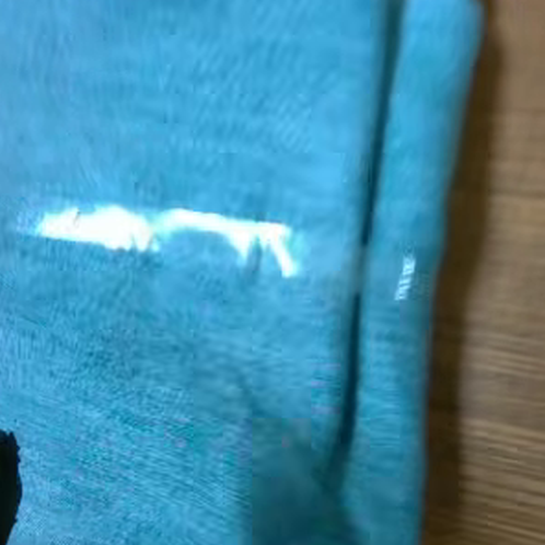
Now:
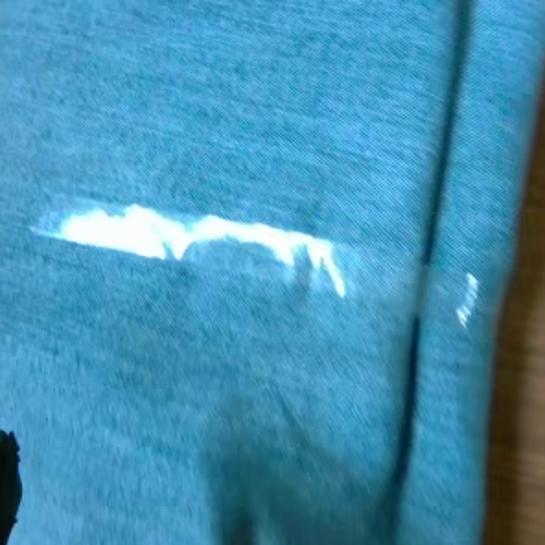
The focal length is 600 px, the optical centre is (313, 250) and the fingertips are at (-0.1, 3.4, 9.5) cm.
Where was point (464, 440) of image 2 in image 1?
[403, 403]
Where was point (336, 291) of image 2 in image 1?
[282, 272]
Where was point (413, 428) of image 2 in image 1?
[356, 394]
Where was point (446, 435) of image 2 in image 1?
[386, 399]
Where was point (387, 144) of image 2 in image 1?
[325, 139]
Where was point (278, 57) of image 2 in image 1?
[228, 64]
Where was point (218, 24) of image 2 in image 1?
[173, 36]
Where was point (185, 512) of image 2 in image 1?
[150, 475]
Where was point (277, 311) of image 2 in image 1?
[231, 292]
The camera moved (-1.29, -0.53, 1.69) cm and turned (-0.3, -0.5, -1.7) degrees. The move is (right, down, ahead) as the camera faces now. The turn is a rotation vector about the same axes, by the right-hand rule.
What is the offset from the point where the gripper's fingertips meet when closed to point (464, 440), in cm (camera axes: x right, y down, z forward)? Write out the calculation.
In image 1: (403, 403)
Lens distortion: small
With the camera's turn undone = (403, 403) rotated by (0.3, 0.5, 1.7) degrees = (404, 403)
Disparity in x = 404 - 464 = -60 px
Pixels from centre = 404 - 313 = 91 px
Depth = (focal length · move right - pixels from centre · move ahead) / disparity = (600 · (-1.29) - 91 · 1.69) / (-60) = (-774 - 153.79) / (-60) = -927.79 / (-60) = 15.5 cm
Right of the camera = (x - centre x) · depth / focal length = (464 - 313) · 15.5 / 600 = 3.9 cm
Down from the camera = (y - centre y) · depth / focal length = (440 - 250) · 15.5 / 600 = 4.9 cm
From the fingertips = (right, down, depth) - fingertips = (3.9, 4.9, 15.5) - (-0.1, 3.4, 9.5) = (4.0, 1.5, 6.0) cm
If I closed now, would that point be between the fingertips? no
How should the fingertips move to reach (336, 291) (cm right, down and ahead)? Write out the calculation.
In image 1: (282, 272)
Lens distortion: small
With the camera's turn undone = (282, 272) rotated by (0.3, 0.5, 1.7) degrees = (287, 268)
Disparity in x = 287 - 336 = -49 px
Pixels from centre = 287 - 313 = -26 px
Depth = (focal length · move right - pixels from centre · move ahead) / disparity = (600 · (-1.29) - (-26) · 1.69) / (-49) = (-774 - (-43.94)) / (-49) = -730.06 / (-49) = 14.9 cm
Right of the camera = (x - centre x) · depth / focal length = (336 - 313) · 14.9 / 600 = 0.6 cm
Down from the camera = (y - centre y) · depth / focal length = (291 - 250) · 14.9 / 600 = 1.0 cm
From the fingertips = (right, down, depth) - fingertips = (0.6, 1.0, 14.9) - (-0.1, 3.4, 9.5) = (0.7, -2.4, 5.4) cm
If I closed now, would that point be between the fingertips? no
